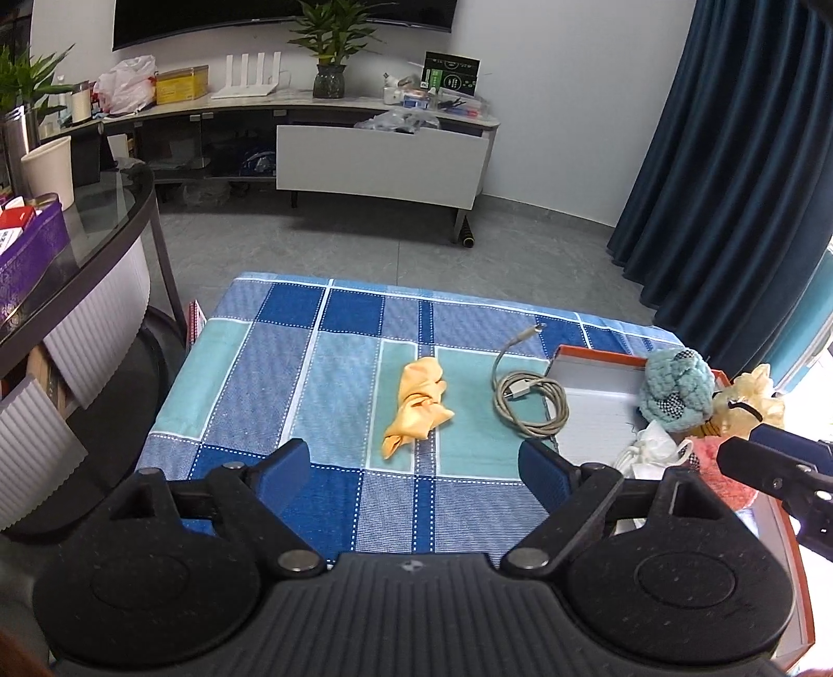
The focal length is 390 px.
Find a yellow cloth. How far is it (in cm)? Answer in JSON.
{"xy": [420, 412], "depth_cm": 26.1}
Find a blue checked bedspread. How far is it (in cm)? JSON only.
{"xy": [307, 358], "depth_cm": 30.3}
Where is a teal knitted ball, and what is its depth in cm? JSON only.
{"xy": [675, 396], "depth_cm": 26.7}
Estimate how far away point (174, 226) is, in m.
1.064
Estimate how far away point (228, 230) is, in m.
1.087
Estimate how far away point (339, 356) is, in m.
0.310
